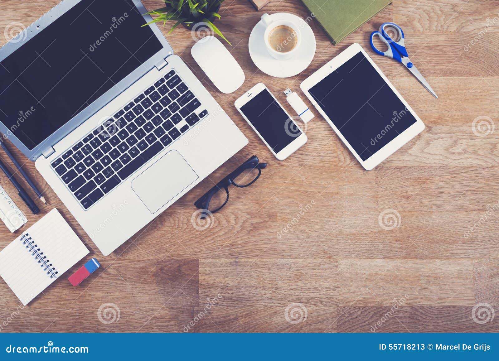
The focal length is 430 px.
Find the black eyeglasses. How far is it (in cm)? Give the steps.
Pixel: (232, 178)
Edge pixels: (199, 217), (266, 163)
Span in pixels = √((266 - 199)² + (217 - 163)²) = 86 px
Physical span ≈ 15.8 cm
Depth = focal length · physical span / span in pixels = 430 · 15.8 / 86 = 79.0 cm
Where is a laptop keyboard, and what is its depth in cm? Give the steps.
Pixel: (128, 140)
Edge pixels: (68, 186), (191, 90)
Span in pixels = √((191 - 68)² + (186 - 90)²) = 156 px
Physical span ≈ 26.8 cm
Depth = focal length · physical span / span in pixels = 430 · 26.8 / 156 = 73.9 cm
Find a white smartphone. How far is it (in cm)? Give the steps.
Pixel: (271, 122)
Edge pixels: (247, 92), (295, 150)
Span in pixels = √((295 - 247)² + (150 - 92)²) = 75 px
Physical span ≈ 13.7 cm
Depth = focal length · physical span / span in pixels = 430 · 13.7 / 75 = 78.5 cm
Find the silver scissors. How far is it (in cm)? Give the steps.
Pixel: (398, 50)
Edge pixels: (379, 27), (435, 97)
Span in pixels = √((435 - 379)² + (97 - 27)²) = 90 px
Physical span ≈ 16.4 cm
Depth = focal length · physical span / span in pixels = 430 · 16.4 / 90 = 78.4 cm
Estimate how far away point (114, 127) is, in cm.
74.7
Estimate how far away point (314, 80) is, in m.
0.787
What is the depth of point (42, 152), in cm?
73.8
